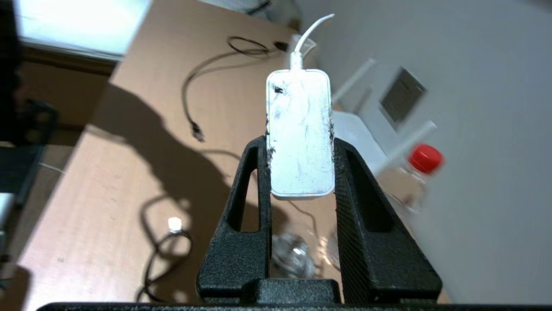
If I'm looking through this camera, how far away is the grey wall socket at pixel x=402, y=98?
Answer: 62.8 cm
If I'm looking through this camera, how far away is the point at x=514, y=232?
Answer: 38.5 cm
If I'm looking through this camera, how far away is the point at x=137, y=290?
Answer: 30.6 cm
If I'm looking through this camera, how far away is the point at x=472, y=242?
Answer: 43.8 cm
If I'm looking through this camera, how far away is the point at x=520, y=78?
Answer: 40.4 cm
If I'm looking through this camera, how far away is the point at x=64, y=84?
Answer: 124.4 cm
